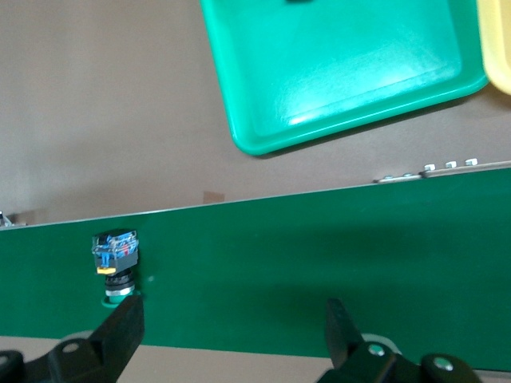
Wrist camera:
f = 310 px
If the left and right halves of the photo were swapped, would the part of the yellow tray at (492, 60) end up in the right half?
No
Suppose the yellow tray at (492, 60) gets flicked horizontally so it leaves the picture as soon as possible. Does it go right or left?
Right
